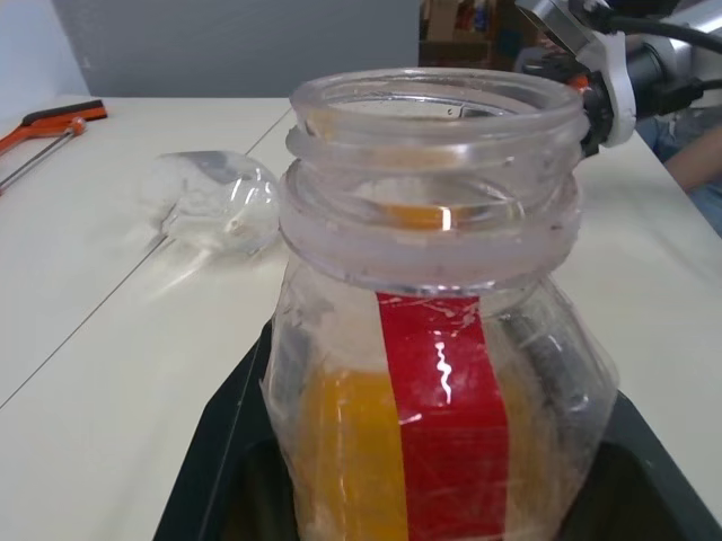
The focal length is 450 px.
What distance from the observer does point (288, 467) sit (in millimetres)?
65

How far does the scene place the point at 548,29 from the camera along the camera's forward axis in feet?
0.892

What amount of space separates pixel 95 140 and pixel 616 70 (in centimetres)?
54.7

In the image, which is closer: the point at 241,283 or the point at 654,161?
the point at 241,283

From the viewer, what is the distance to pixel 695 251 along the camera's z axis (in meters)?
0.295

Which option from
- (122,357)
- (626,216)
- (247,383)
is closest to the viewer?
(247,383)

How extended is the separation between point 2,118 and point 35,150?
17.9 cm

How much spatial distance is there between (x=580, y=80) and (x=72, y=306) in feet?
1.157

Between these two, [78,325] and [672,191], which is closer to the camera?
[78,325]

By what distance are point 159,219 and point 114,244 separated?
0.074 m

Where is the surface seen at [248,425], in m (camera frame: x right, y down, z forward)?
(-0.016, 0.022, 0.064)

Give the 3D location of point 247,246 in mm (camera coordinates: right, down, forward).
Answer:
(-78, -18, 303)

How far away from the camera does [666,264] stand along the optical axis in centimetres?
28.6

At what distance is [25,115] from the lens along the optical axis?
0.633m

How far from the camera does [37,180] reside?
0.446 meters

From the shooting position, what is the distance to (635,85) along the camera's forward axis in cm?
26.4

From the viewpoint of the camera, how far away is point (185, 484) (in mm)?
57

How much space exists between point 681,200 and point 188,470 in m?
0.411

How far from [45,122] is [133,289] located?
1.393ft

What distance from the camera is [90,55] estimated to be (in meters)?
0.745

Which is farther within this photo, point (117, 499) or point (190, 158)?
point (190, 158)

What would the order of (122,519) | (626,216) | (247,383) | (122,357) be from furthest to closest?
(626,216) → (122,357) → (122,519) → (247,383)

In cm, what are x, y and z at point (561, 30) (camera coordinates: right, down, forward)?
(12.0, -14.7, 26.7)
